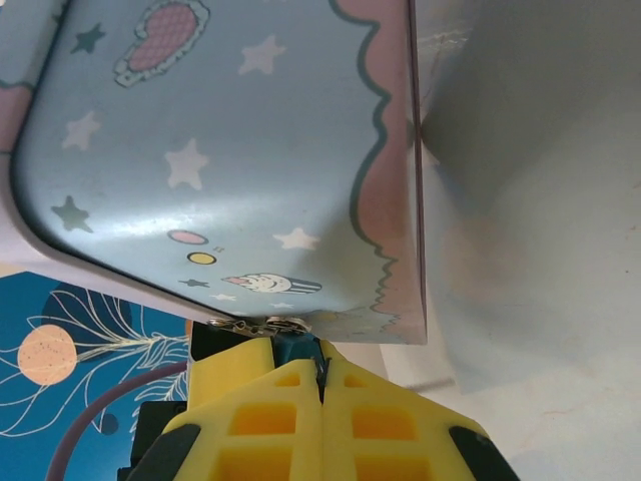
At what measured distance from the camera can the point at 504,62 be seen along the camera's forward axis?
0.443 ft

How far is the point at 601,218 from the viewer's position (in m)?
0.111

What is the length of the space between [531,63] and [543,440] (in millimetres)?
160

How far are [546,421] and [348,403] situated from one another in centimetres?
14.5

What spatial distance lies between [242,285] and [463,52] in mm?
135

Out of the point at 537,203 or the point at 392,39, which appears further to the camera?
the point at 537,203

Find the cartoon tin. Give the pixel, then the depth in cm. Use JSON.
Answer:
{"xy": [220, 150], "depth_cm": 5.7}

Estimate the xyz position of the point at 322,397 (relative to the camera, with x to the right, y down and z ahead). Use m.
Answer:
(0.001, 0.029, 0.073)

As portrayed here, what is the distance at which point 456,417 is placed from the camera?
6.6 cm

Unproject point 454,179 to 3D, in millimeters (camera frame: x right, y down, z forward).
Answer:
(69, -31, 200)

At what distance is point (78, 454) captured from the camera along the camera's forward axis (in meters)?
0.669

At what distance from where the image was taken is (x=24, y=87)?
6.5 centimetres

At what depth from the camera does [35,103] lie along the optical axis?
0.065m

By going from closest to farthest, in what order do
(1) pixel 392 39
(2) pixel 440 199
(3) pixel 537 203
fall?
(1) pixel 392 39
(3) pixel 537 203
(2) pixel 440 199

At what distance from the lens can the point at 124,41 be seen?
0.211 ft

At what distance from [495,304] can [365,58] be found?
0.166m

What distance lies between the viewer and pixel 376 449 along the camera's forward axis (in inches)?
2.30
